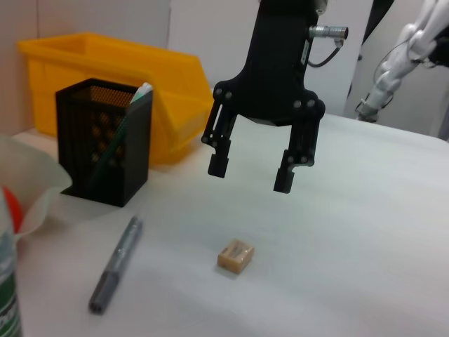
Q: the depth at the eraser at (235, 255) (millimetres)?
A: About 374 millimetres
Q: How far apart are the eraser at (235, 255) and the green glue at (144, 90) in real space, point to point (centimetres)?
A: About 19.4 centimetres
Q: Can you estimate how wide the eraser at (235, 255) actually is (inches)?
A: About 1.0 inches
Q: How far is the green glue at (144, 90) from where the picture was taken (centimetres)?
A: About 44.2 centimetres
